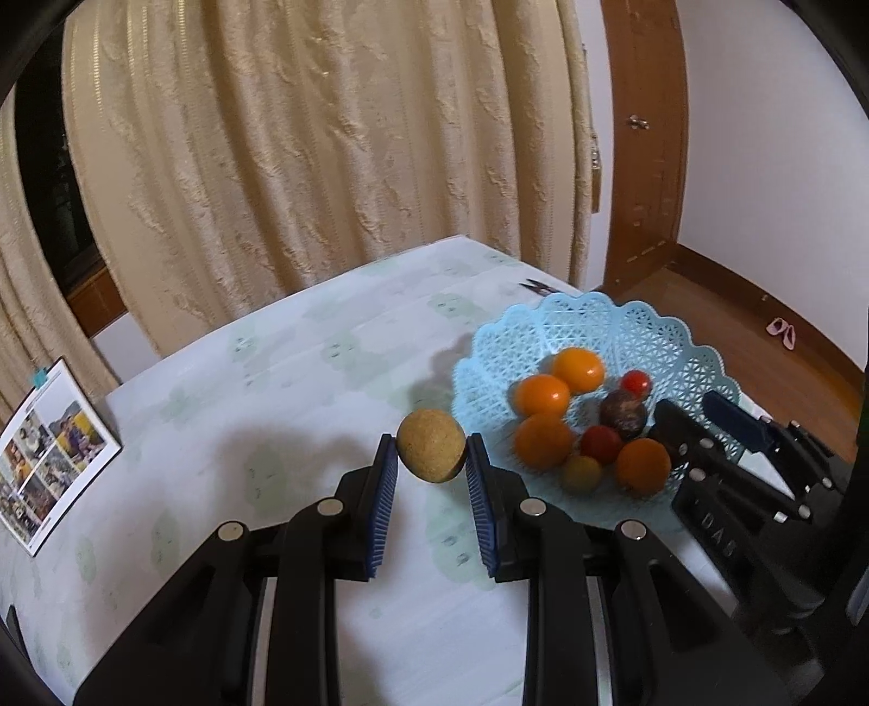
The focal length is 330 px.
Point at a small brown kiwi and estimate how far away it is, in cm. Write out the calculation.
Position in the image: (429, 440)
Edge pixels: (429, 482), (432, 409)
Span in pixels = √((432 − 429)² + (482 − 409)²) = 73 px
True span ≈ 2.6 cm
Distance = focal length × true span ÷ span in pixels = 330 × 2.6 ÷ 73 = 11.8 cm
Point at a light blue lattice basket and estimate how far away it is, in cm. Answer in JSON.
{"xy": [629, 336], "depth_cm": 25.6}
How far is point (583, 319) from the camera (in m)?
0.272
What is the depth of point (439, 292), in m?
0.403
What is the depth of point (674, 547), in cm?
14.6
